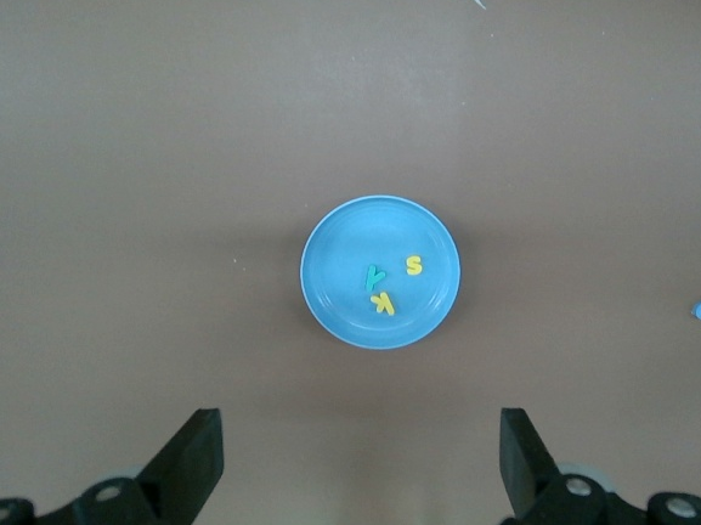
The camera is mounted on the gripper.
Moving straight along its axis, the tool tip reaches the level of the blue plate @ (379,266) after 43.8cm.
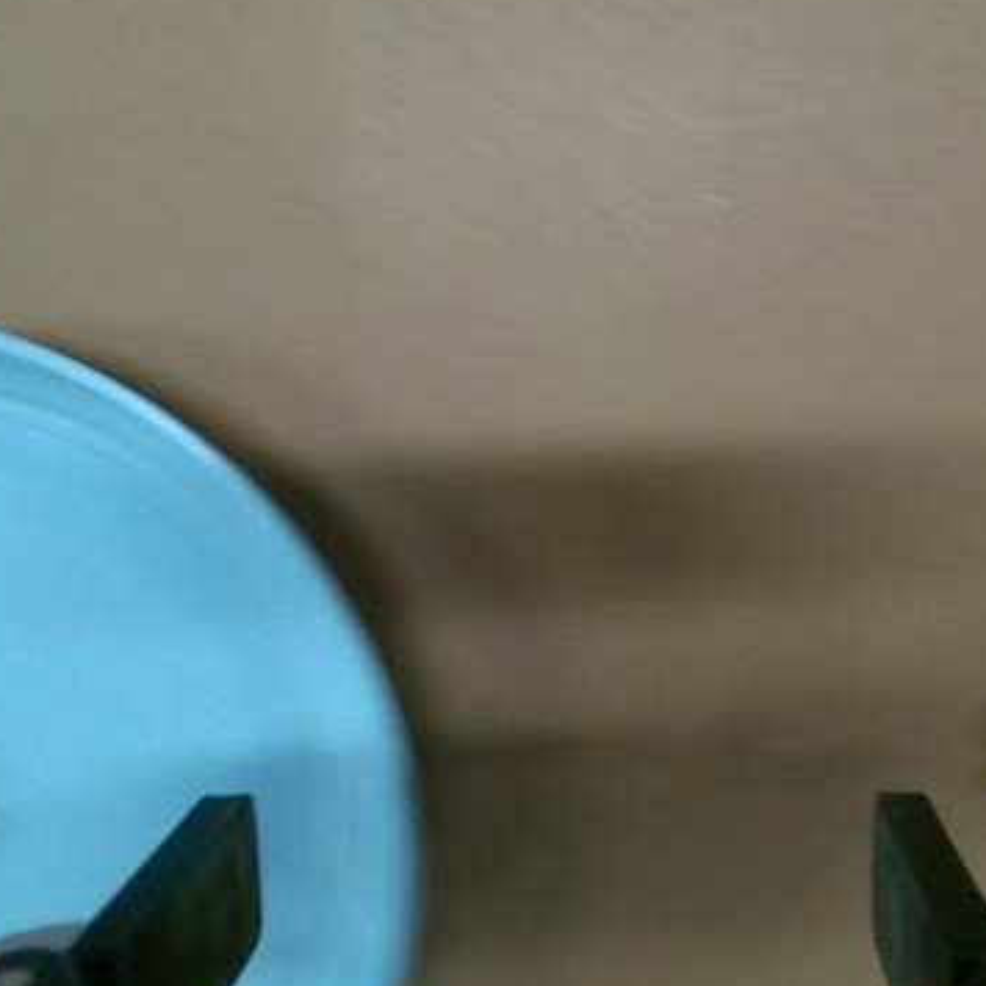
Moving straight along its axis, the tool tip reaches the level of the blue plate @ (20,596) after 4.6cm.
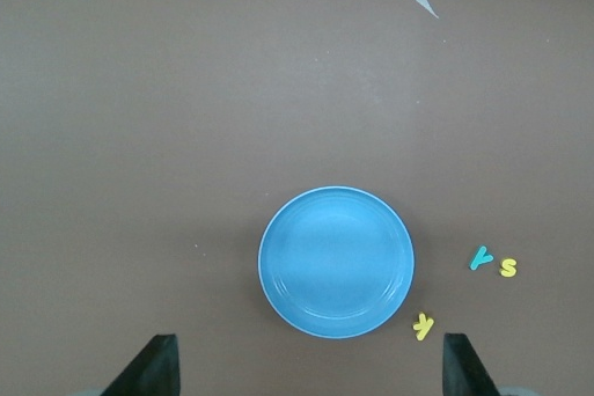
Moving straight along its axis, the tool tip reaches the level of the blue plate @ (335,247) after 41.8cm.
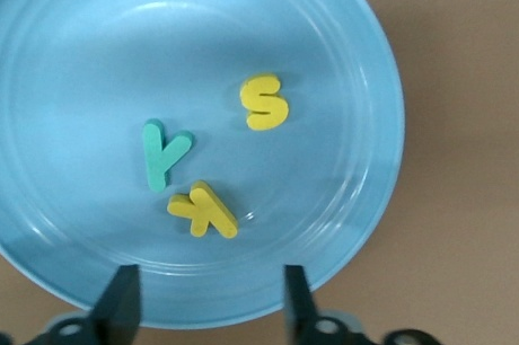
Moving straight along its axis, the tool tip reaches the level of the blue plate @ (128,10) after 3.3cm.
